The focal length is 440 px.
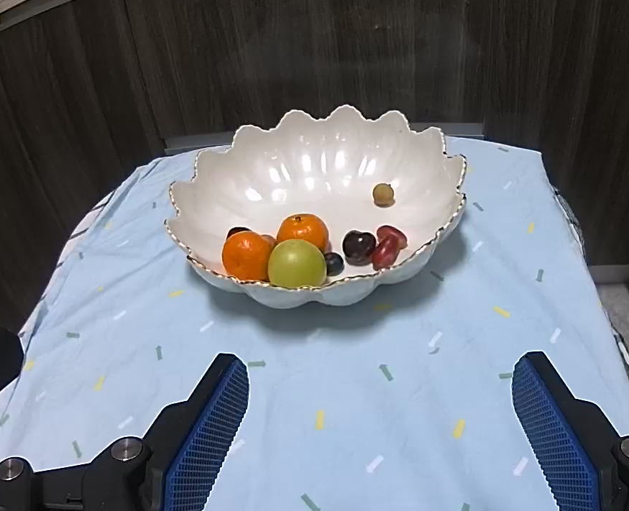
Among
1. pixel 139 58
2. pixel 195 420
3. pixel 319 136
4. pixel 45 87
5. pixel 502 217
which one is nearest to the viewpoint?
pixel 195 420

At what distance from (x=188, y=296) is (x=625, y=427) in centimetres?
38.0

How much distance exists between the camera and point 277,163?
1.666ft

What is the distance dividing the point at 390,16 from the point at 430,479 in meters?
0.60

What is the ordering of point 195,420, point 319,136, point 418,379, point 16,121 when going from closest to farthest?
1. point 195,420
2. point 418,379
3. point 319,136
4. point 16,121

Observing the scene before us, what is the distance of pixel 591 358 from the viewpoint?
0.28 metres

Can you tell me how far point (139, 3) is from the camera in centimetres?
61.6

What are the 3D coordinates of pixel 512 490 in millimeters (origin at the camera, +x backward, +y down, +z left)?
(-229, 150, -118)

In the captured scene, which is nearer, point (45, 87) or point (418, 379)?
point (418, 379)

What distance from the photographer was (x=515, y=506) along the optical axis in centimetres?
22.1

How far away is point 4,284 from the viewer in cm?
81.0

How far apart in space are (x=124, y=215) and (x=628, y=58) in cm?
79.2

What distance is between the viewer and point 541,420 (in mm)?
84

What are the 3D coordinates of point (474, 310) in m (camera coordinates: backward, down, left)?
(-0.345, 0.046, -0.129)

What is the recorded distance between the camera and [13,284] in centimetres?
83.8

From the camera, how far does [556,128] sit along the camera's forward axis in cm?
65.6

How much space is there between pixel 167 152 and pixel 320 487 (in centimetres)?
71.4

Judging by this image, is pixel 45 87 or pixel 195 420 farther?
pixel 45 87

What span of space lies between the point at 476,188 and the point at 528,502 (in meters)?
0.34

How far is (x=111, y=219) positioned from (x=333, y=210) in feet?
0.93

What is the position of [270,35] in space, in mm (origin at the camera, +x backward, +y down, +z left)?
(-637, -343, 78)

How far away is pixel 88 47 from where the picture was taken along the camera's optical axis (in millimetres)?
676

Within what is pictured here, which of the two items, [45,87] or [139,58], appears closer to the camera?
[139,58]
